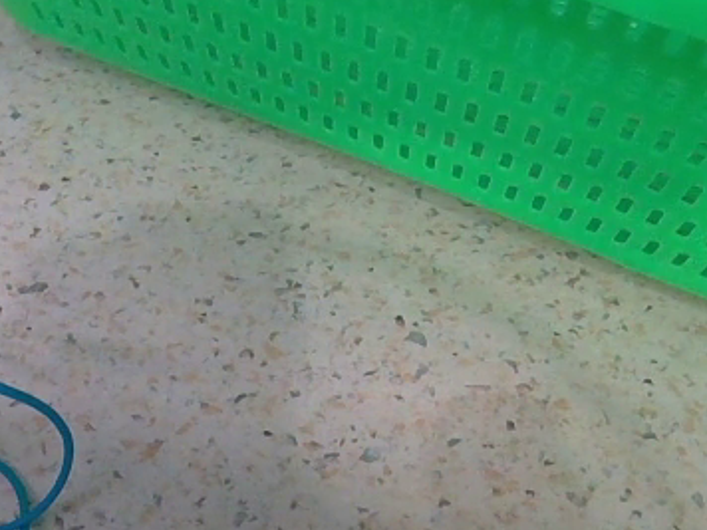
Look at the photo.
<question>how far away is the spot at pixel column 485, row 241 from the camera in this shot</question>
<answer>approx. 0.224m</answer>
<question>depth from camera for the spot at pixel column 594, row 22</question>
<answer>approx. 0.135m</answer>
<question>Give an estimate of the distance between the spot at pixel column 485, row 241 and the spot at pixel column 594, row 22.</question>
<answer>approx. 0.095m</answer>
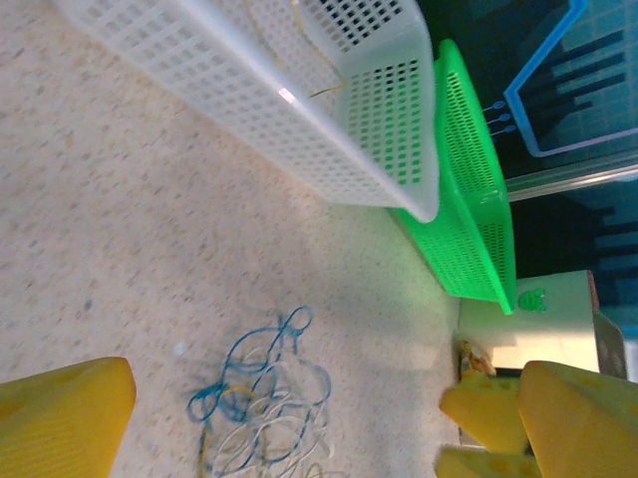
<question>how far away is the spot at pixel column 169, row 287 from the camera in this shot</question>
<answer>approx. 0.251m</answer>
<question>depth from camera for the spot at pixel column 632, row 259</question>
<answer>approx. 0.696m</answer>
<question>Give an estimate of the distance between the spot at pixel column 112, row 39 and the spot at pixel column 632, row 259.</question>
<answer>approx. 0.850m</answer>
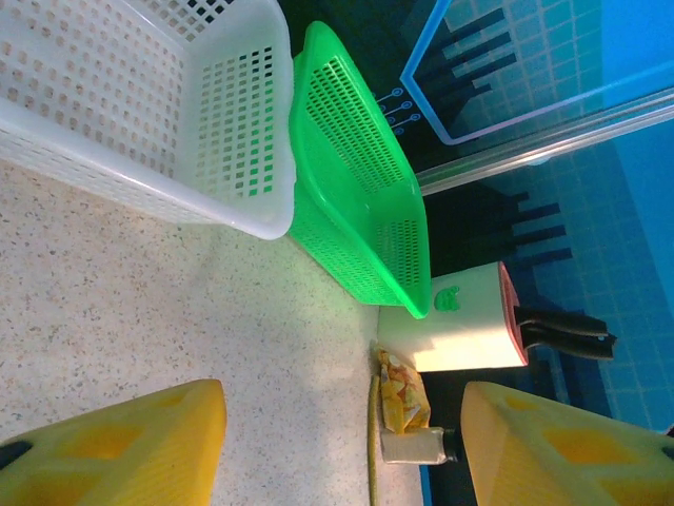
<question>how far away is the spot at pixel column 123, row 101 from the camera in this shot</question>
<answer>approx. 0.342m</answer>
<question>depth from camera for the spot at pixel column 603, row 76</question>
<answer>approx. 0.628m</answer>
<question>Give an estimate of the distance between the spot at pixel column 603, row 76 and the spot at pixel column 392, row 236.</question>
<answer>approx. 0.409m</answer>
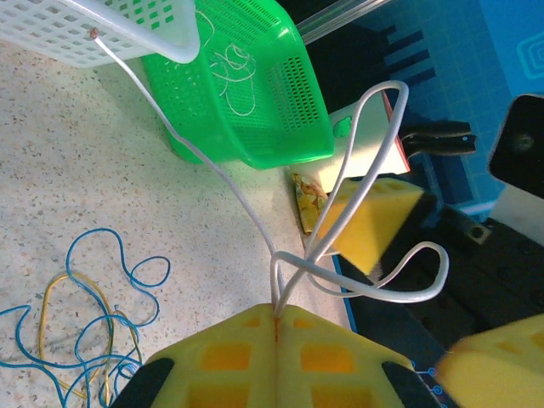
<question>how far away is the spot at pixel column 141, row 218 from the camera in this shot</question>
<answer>approx. 0.310m</answer>
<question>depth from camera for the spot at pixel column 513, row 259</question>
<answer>approx. 0.151m</answer>
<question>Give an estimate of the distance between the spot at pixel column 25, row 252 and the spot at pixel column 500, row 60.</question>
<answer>approx. 0.785m</answer>
